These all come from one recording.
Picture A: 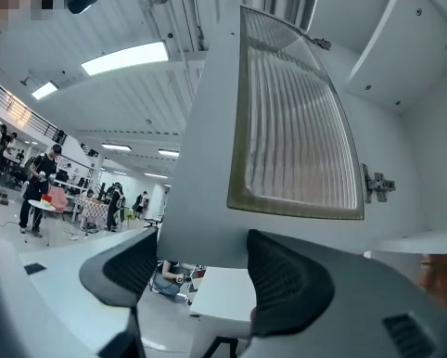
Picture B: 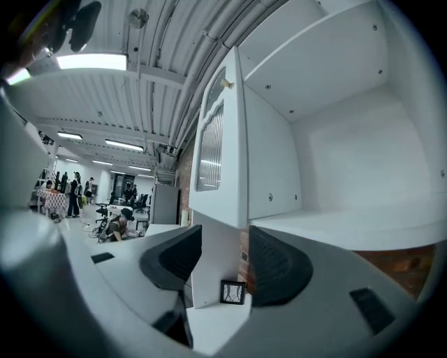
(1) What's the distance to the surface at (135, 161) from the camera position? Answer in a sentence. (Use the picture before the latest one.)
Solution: The surface at (135, 161) is at a depth of 4.07 m.
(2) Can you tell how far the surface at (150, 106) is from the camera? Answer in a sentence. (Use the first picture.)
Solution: From the lens, the surface at (150, 106) is about 2.10 m away.
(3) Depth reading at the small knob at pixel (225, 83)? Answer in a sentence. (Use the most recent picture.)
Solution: Judging by eye, the small knob at pixel (225, 83) is 0.22 m from the camera.
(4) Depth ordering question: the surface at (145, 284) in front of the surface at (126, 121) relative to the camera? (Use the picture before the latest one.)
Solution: Yes
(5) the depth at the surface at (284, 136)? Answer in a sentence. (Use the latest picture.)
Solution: The surface at (284, 136) is at a depth of 0.27 m.
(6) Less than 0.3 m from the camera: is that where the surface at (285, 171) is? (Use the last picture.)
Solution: Yes
